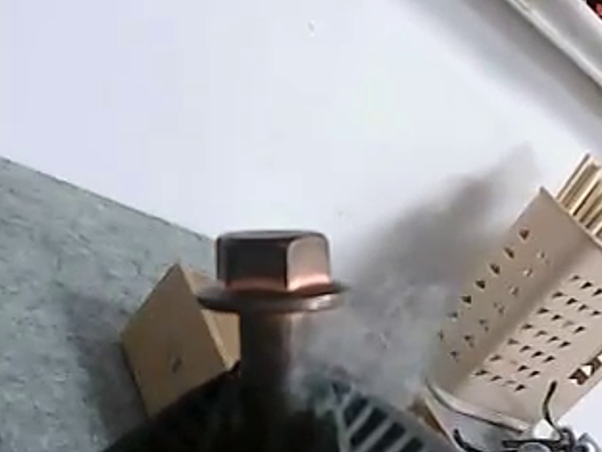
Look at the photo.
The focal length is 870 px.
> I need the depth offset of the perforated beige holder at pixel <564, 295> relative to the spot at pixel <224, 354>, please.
21.0 cm.
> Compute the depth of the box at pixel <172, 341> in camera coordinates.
37.0 cm.
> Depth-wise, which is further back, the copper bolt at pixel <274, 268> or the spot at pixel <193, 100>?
The spot at pixel <193, 100>.
